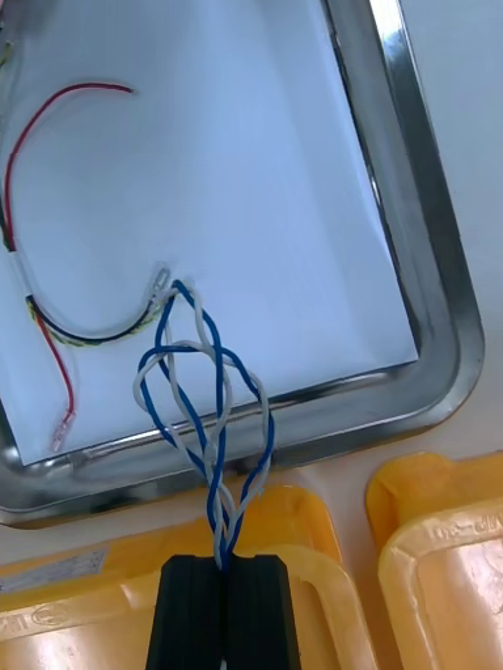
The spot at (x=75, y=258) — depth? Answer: Depth: 24.9 cm.
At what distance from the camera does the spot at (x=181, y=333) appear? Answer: Roughly 25.6 cm.
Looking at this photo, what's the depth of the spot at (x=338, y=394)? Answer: Its depth is about 25.2 cm.
